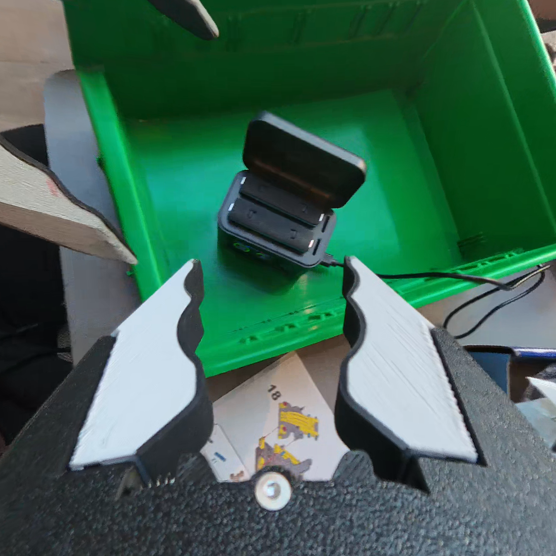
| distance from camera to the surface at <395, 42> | 0.265 metres. |
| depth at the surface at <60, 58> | 0.946 metres. |
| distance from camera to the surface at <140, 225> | 0.196 metres. |
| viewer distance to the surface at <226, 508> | 0.048 metres. |
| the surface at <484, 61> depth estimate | 0.247 metres. |
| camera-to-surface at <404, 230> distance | 0.289 metres. |
